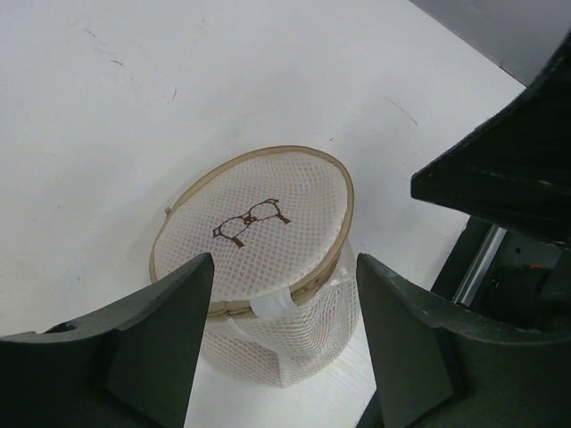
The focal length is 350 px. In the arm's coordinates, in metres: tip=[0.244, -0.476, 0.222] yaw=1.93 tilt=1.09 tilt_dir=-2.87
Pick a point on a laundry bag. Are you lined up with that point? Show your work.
Laundry bag: at (270, 213)
Spot straight below the gripper: (267, 268)
Offset right in the picture ~ 0.005 m
Offset up in the picture ~ 0.042 m
Picture right, in the arm's axes = (cos(yaw), sin(yaw)) = (cos(1.93), sin(1.93)) = (-0.352, 0.936)
Picture up, in the arm's axes = (-sin(yaw), cos(yaw)) = (-0.936, -0.352)
Move = offset right * picture right + offset up * picture up = 0.005 * (-0.352, 0.936) + 0.042 * (-0.936, -0.352) = (-0.041, -0.010) m
Goal = tip + move = (0.244, -0.476) + (-0.041, -0.010) = (0.203, -0.486) m
Distance to move = sqrt((-0.041)**2 + (-0.010)**2) = 0.042 m
Lined up (within 0.02 m)? 0.042 >= 0.02, so no
